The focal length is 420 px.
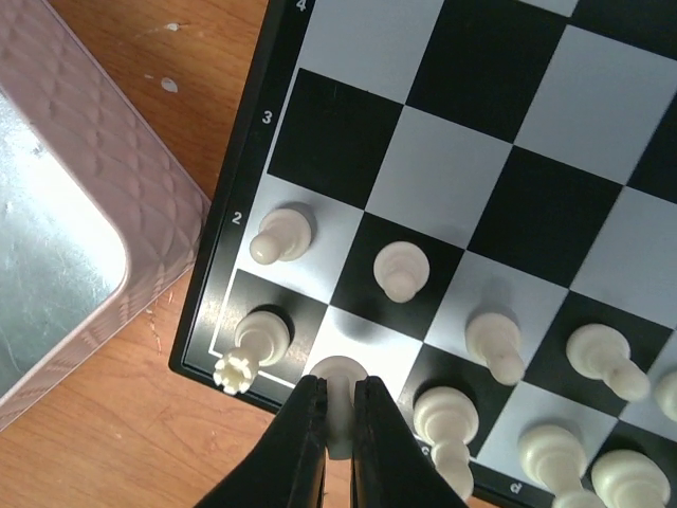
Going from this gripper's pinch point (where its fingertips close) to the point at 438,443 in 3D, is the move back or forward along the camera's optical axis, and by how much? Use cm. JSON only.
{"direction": "forward", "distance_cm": 2.1}

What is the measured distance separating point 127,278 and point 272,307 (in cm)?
4.6

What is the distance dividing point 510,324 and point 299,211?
0.07m

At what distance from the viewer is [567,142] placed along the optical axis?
0.11 meters

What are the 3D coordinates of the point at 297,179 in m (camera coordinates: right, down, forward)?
(-0.012, -0.022, 0.123)

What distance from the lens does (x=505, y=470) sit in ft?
0.44

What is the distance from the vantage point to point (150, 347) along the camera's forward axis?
163mm

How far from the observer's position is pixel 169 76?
0.14m

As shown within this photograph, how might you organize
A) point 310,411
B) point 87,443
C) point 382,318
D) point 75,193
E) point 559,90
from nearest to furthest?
1. point 310,411
2. point 559,90
3. point 382,318
4. point 75,193
5. point 87,443

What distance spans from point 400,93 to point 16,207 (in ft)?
0.48

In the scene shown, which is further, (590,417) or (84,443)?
(84,443)

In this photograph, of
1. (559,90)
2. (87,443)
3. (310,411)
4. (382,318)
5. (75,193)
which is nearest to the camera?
(310,411)

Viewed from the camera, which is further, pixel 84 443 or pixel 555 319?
pixel 84 443

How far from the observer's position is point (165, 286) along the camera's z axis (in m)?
0.15

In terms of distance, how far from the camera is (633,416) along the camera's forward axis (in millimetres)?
124

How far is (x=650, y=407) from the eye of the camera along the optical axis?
12.2cm

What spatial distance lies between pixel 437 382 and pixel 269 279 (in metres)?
0.06

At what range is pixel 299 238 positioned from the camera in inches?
4.72

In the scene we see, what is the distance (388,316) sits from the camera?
0.420ft

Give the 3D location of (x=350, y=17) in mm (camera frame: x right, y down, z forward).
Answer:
(3, -64, 111)

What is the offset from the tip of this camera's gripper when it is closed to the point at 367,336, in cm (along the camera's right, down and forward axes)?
(0.8, -0.6, 3.5)

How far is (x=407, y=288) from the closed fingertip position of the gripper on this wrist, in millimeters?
29

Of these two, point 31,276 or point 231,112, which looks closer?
point 231,112

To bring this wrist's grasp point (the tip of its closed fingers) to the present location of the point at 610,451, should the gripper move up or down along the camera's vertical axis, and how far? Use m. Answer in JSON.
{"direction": "down", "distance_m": 0.029}

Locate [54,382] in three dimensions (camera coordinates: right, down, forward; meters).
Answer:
(-0.107, 0.049, 0.155)

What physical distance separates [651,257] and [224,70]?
0.459 feet

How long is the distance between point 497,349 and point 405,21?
0.09m
